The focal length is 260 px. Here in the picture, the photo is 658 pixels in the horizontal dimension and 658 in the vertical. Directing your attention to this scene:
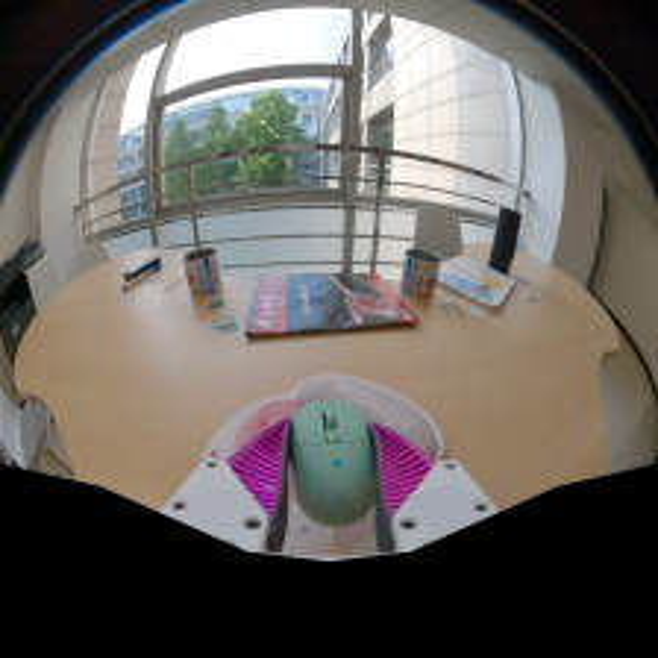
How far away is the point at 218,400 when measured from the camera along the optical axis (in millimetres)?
282

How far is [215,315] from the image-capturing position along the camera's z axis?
16.98 inches

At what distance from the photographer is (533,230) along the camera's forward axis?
1548mm

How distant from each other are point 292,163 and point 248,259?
0.805 meters

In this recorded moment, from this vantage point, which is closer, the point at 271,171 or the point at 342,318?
the point at 342,318

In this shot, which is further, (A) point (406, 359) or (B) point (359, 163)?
(B) point (359, 163)

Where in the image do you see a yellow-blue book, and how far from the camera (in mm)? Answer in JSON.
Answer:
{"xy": [474, 283], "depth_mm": 554}

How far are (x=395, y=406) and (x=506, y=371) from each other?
0.719 ft

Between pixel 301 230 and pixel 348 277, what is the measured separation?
1.390 m

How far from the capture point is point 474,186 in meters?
1.616

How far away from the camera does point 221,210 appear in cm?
162.0

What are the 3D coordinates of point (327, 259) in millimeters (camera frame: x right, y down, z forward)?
(-15, -523, 1928)

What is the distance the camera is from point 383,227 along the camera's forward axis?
5.802 feet

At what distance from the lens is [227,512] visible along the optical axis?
0.208 feet

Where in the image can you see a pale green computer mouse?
[330,465]

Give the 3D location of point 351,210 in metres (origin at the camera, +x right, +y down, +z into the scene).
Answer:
(0.153, -0.838, 1.690)

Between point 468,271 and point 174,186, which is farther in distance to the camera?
point 174,186

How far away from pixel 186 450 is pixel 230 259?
1.859m

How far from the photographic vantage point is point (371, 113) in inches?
53.13

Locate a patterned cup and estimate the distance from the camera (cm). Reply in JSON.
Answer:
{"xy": [204, 274], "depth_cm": 45.6}

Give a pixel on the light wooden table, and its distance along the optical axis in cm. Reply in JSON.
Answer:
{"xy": [177, 368], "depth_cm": 32.0}
